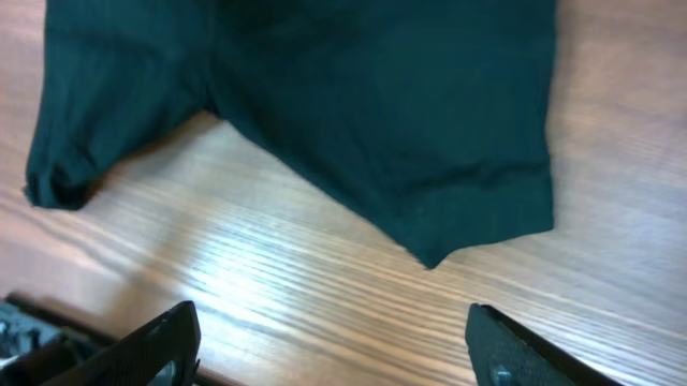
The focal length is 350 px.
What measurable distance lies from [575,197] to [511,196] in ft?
0.20

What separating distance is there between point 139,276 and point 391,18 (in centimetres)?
41.5

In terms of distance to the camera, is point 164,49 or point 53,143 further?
point 53,143

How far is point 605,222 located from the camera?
0.30m

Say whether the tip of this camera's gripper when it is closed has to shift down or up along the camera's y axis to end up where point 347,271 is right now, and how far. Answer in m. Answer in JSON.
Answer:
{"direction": "down", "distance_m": 0.049}

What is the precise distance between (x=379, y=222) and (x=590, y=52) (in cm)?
22.6

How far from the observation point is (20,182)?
46.1 centimetres

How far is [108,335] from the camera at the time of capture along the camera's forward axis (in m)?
0.46

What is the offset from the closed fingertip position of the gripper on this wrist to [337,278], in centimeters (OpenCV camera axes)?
(-0.3, 5.6, 27.3)

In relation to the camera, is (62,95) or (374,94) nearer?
(374,94)

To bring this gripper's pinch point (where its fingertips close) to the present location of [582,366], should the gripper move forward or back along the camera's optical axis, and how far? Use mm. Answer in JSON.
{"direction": "back", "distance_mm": 33}

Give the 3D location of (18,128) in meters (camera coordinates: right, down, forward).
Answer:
(-0.419, -0.083, 0.450)

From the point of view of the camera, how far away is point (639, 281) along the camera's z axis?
0.978 ft

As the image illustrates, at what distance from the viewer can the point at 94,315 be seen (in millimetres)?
462

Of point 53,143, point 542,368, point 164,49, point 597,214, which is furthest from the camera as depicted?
point 53,143

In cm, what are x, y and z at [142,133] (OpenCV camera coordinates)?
(-21.0, -6.2, 36.7)

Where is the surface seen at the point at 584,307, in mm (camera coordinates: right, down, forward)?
(221, 104, 311)

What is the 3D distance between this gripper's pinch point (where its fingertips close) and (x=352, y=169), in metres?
0.23

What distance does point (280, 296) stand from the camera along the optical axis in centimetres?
38.8

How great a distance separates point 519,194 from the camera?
29.4cm

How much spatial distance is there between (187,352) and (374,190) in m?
0.24

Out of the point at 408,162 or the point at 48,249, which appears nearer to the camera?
the point at 408,162

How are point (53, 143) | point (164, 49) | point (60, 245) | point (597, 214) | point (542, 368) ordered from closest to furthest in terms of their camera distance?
1. point (542, 368)
2. point (597, 214)
3. point (164, 49)
4. point (53, 143)
5. point (60, 245)

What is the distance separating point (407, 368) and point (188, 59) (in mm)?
391

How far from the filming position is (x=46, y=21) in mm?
401

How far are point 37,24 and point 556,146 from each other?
1.944 feet

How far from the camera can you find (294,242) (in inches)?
14.74
